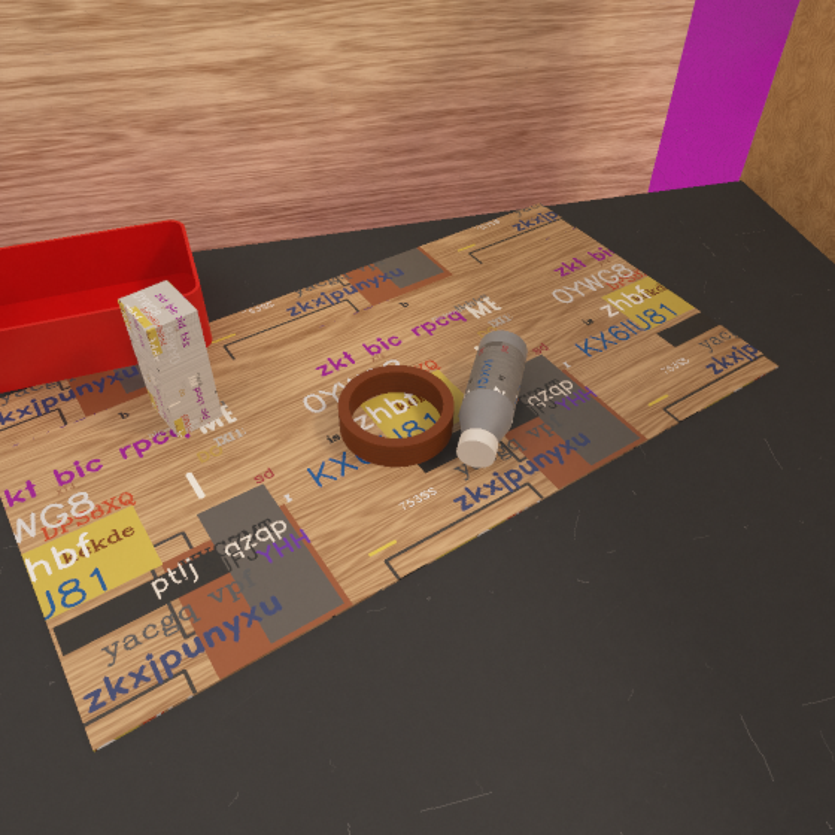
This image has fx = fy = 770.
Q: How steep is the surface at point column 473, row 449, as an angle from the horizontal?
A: About 89 degrees
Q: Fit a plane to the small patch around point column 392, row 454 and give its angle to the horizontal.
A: About 89 degrees
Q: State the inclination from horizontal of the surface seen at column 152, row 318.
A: About 1 degree
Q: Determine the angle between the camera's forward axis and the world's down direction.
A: About 44 degrees
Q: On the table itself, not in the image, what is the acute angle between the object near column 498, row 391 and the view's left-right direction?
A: About 76 degrees
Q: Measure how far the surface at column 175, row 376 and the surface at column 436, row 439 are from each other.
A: About 8.0 in
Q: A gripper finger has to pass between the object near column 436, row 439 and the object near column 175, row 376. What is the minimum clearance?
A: About 3.9 in
